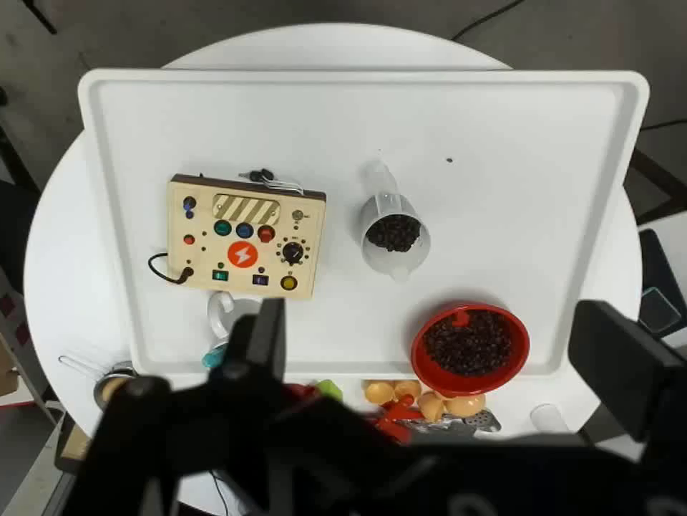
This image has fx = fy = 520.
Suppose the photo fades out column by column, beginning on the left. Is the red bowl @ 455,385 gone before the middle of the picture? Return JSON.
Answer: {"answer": "no"}
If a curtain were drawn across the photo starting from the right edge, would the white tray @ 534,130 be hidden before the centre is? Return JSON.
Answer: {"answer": "yes"}
